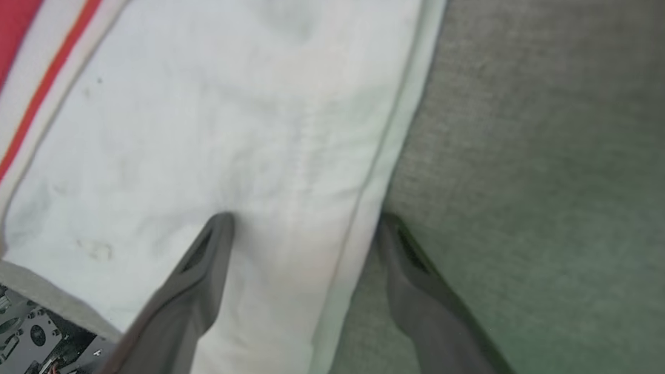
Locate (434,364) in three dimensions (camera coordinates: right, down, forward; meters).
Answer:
(0.020, 0.035, 0.072)

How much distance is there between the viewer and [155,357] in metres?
0.062

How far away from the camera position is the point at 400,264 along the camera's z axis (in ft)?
0.296

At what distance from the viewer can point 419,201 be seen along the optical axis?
11.4 cm

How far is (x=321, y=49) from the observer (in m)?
0.100

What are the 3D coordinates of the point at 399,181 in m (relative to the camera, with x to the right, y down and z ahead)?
(0.020, -0.002, 0.114)

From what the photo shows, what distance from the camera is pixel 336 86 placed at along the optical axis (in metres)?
0.101

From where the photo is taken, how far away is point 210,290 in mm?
82

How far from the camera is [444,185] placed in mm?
110

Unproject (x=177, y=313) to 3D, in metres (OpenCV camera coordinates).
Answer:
(-0.032, 0.026, 0.072)

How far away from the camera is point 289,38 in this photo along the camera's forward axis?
0.100 metres

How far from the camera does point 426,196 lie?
0.369 feet
